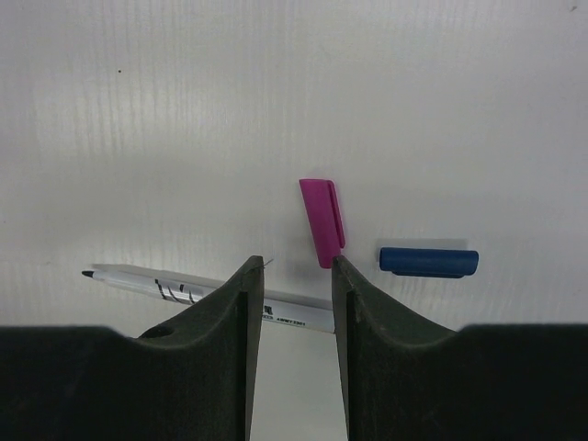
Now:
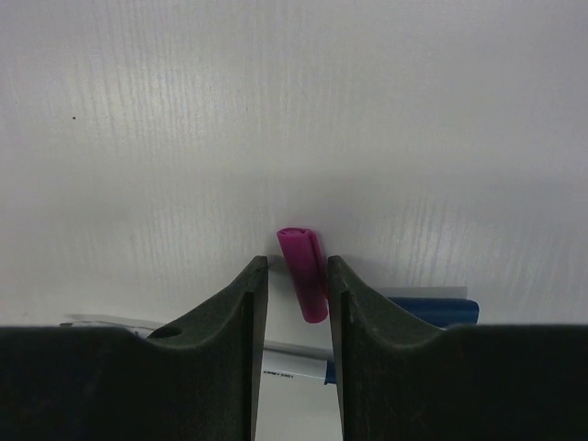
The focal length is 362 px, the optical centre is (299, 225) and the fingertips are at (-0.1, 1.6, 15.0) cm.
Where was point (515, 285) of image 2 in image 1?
[513, 236]
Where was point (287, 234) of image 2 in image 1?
[307, 180]
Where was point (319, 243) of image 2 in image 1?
[334, 193]
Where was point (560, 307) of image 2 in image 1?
[553, 257]
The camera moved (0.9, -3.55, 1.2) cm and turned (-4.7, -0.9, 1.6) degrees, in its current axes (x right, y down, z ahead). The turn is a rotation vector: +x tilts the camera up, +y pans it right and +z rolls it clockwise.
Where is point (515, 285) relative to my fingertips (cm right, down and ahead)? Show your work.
Match in image 1: (513, 236)
Lens distortion: small
Corrected for the turn = (513, 236) rotated by (4.7, 0.9, -1.6) degrees = (521, 200)
Parallax in y = 200 − 285 = -85 px
Pixels from centre = 200 − 225 = -25 px
Depth = (focal length × move down − pixels from centre × move ahead) ÷ parallax = (362 × (-3.55) − (-25) × 1.2) ÷ (-85) = (-1285.1 − (-30)) ÷ (-85) = -1255.1 ÷ (-85) = 14.8 cm
Right of the camera = (x − centre x) × depth ÷ focal length = (515 − 299) × 14.8 ÷ 362 = 8.8 cm
Down from the camera = (y − centre y) × depth ÷ focal length = (285 − 225) × 14.8 ÷ 362 = 2.5 cm
Offset = (right, down, depth) − fingertips = (8.8, 2.5, 14.8) − (-0.1, 1.6, 15.0) = (8.9, 0.9, -0.2) cm
Between the fingers? no
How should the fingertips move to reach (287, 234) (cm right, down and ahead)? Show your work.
Match in image 1: (307, 180)
Lens distortion: small
Corrected for the turn = (307, 180) rotated by (4.7, 0.9, -1.6) degrees = (311, 149)
Parallax in y = 149 − 234 = -85 px
Pixels from centre = 149 − 225 = -76 px
Depth = (focal length × move down − pixels from centre × move ahead) ÷ parallax = (362 × (-3.55) − (-76) × 1.2) ÷ (-85) = (-1285.1 − (-91.2)) ÷ (-85) = -1193.9 ÷ (-85) = 14.0 cm
Right of the camera = (x − centre x) × depth ÷ focal length = (287 − 299) × 14.0 ÷ 362 = -0.5 cm
Down from the camera = (y − centre y) × depth ÷ focal length = (234 − 225) × 14.0 ÷ 362 = 0.3 cm
Offset = (right, down, depth) − fingertips = (-0.5, 0.3, 14.0) − (-0.1, 1.6, 15.0) = (-0.4, -1.3, -1.0) cm
Between the fingers? maybe
